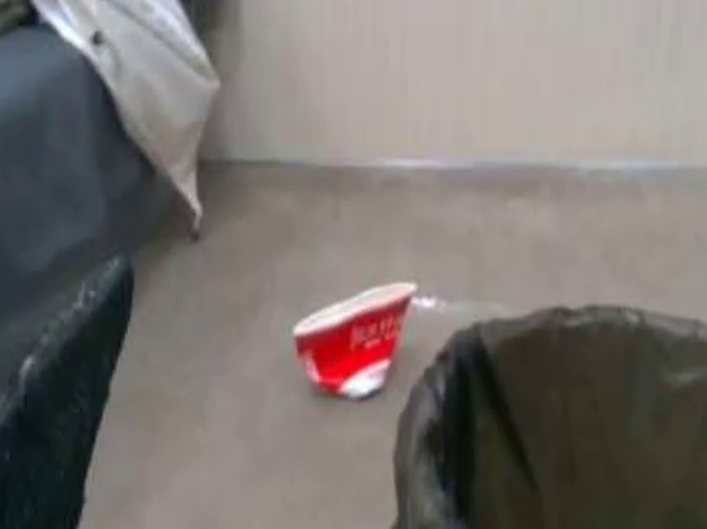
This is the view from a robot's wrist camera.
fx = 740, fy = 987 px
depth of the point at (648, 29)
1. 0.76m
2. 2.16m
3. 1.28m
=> 3.
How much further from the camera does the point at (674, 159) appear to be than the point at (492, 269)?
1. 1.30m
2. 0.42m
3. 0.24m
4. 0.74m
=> 3.
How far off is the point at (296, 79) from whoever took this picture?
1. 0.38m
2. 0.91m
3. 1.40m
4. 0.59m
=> 3.
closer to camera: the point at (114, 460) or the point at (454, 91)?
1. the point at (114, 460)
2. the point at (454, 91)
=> 1.
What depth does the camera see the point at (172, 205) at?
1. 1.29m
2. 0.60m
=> 1.
